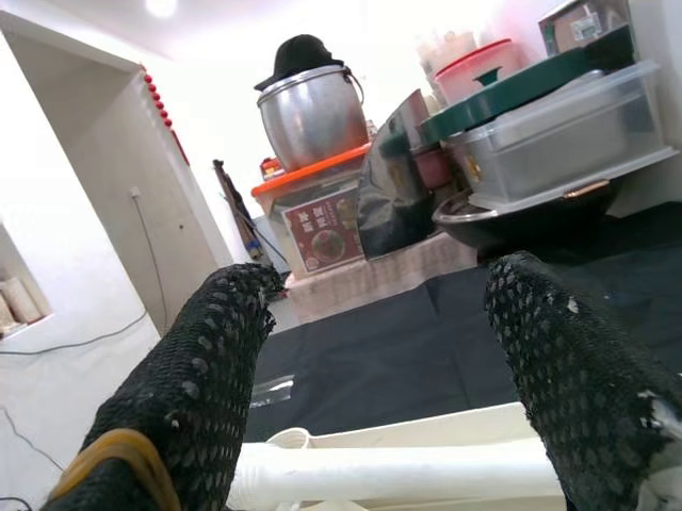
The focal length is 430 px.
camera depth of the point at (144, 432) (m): 0.061
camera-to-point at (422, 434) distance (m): 0.349
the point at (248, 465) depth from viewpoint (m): 0.351
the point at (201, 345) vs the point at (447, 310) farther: point at (447, 310)
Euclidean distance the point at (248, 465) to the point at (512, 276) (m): 0.327
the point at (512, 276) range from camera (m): 0.092
